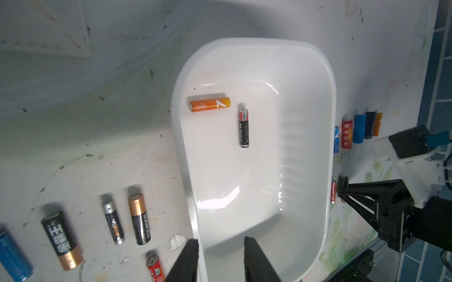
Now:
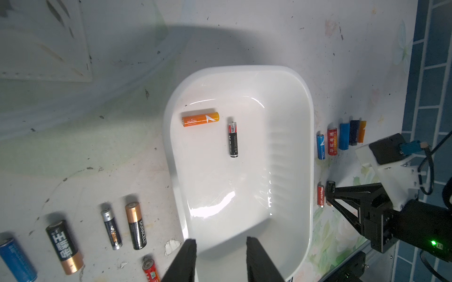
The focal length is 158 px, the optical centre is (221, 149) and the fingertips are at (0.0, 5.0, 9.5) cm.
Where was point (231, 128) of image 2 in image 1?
[243, 115]
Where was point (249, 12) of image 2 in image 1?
out of view
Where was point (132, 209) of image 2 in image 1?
[135, 201]
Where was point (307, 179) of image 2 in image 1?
[325, 172]
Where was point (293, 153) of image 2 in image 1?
[309, 144]
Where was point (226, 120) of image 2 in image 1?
[237, 106]
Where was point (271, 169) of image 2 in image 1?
[283, 161]
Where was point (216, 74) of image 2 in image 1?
[229, 47]
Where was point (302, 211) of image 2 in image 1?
[317, 207]
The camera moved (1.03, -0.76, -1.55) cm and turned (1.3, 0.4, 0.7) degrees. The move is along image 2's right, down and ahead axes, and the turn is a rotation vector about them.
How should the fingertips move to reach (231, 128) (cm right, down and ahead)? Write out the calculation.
Same point in image 1: (243, 115)
Lens distortion: small
Corrected for the turn = (243, 115) rotated by (-1.3, -0.4, -0.7) degrees = (241, 119)
Parallax in x = 241 - 231 = 10 px
Pixels from centre = 241 - 221 = 20 px
Depth = (focal length · move right - pixels from centre · move ahead) / parallax = (158 · 1.03 - 20 · (-1.55)) / 10 = (162.74 - (-31)) / 10 = 193.74 / 10 = 19.4 cm
Right of the camera ≈ 1.2 cm
Down from the camera ≈ -2.4 cm
Offset = (right, down, depth) - fingertips = (1.2, -2.4, 19.4) - (0.0, 5.0, 9.5) = (1.2, -7.4, 9.9) cm
Between the fingers? no
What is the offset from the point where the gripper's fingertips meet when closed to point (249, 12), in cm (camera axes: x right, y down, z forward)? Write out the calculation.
Same point in image 1: out of view, so can't triangulate
Depth ≈ 19.4 cm
Right of the camera ≈ 3.5 cm
Down from the camera ≈ -15.8 cm
Offset = (right, down, depth) - fingertips = (3.5, -15.8, 19.4) - (0.0, 5.0, 9.5) = (3.5, -20.8, 9.9) cm
Between the fingers? no
